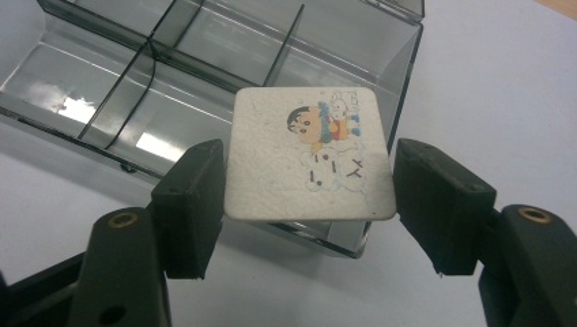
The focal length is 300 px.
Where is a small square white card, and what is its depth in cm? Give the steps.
Pixel: (309, 168)
Endpoints: (229, 154), (387, 154)
Apparent span = 387 - 229 = 158 px
Real span ≈ 5.0 cm
Distance from the camera = focal length · real span / apparent span = 300 · 5.0 / 158 = 9.5 cm
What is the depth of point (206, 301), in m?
0.135
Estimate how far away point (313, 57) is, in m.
0.182
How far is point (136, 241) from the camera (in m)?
0.060
